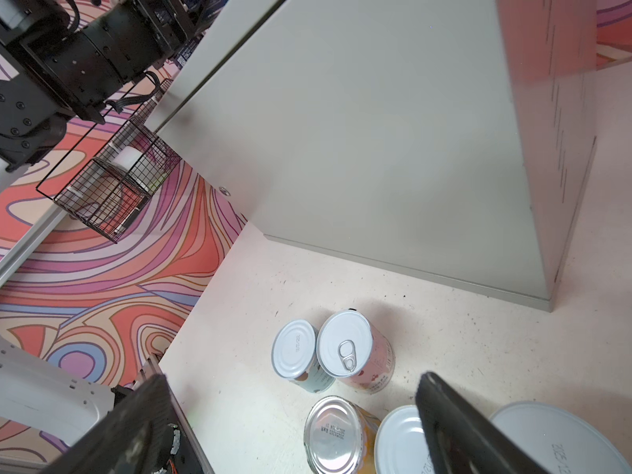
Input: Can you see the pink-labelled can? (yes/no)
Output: Yes.
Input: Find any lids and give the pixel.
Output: (401, 443)
